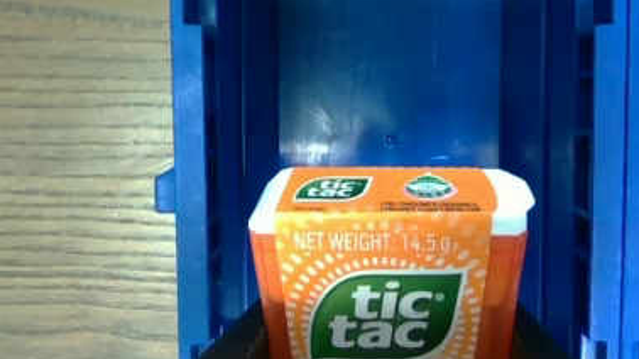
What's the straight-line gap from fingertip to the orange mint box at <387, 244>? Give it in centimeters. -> 3.5 cm
